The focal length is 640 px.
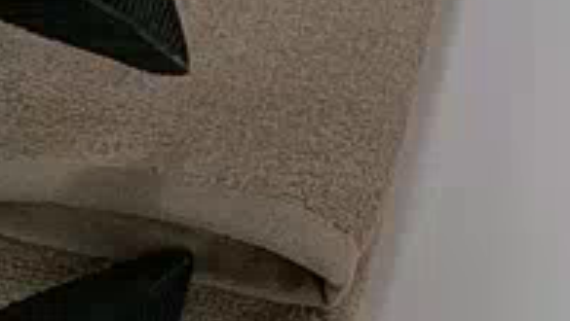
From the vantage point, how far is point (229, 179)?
21.9cm

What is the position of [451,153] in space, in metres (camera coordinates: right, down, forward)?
(0.068, -0.003, 0.251)

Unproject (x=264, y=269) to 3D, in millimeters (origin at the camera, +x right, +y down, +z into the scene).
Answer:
(-5, 34, 204)

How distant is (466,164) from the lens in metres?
0.249

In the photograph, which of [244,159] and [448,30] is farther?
[448,30]

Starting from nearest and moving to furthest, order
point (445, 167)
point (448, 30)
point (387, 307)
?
point (387, 307), point (445, 167), point (448, 30)

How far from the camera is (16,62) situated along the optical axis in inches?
9.28

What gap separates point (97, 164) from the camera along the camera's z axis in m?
0.223

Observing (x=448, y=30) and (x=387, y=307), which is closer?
(x=387, y=307)

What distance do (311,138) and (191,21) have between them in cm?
6.9

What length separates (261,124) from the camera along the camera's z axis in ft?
0.768

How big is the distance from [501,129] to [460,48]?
48mm

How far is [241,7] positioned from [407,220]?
0.363 ft

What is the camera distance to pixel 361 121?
24.1 cm

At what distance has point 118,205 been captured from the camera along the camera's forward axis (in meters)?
0.213

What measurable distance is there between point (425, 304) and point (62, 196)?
4.76 inches

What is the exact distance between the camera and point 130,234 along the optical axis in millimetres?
215

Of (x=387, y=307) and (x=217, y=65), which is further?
(x=217, y=65)

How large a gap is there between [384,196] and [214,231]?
0.063 m

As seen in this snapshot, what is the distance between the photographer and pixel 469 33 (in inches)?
11.59

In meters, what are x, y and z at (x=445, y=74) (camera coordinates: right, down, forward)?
(0.072, -0.039, 0.276)

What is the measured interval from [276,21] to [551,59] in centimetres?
13.6

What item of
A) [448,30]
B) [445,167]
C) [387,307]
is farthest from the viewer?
[448,30]
